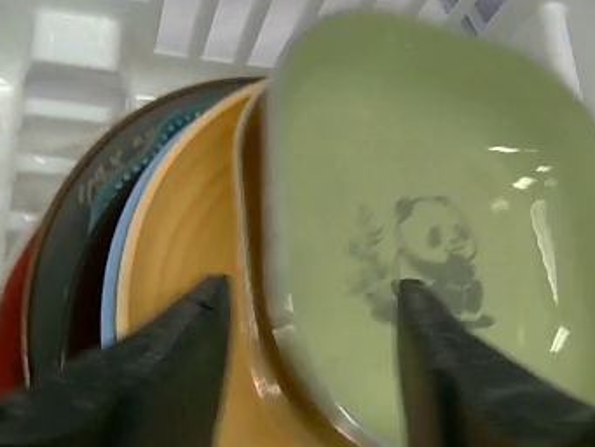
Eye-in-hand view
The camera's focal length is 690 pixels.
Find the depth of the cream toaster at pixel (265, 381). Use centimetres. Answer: I can't see the cream toaster here.
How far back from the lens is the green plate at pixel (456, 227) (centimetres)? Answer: About 22.8 cm.
